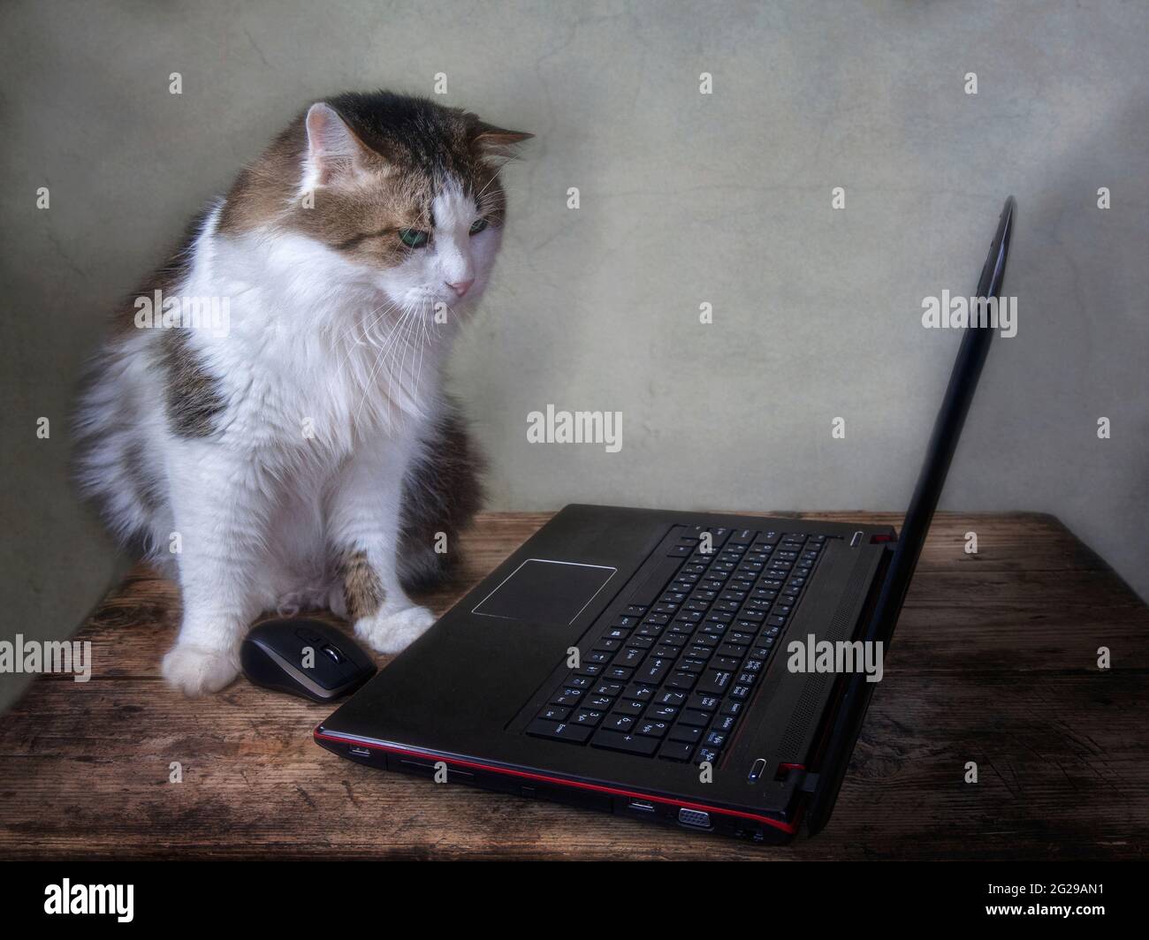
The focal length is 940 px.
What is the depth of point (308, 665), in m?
0.904
